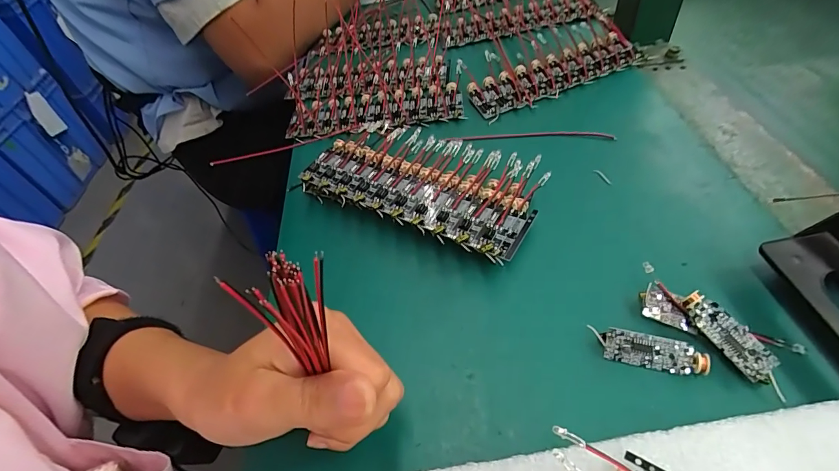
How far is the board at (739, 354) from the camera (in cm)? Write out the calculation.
Edges: (682, 298), (785, 402)
True span ~ 6.8 cm
Span in pixels = sqrt((785 - 682)**2 + (402 - 298)**2) = 146 px
Focal length ~ 410 px
Distance = focal length * true span / span in pixels = 410 * 6.8 / 146 = 19.1 cm
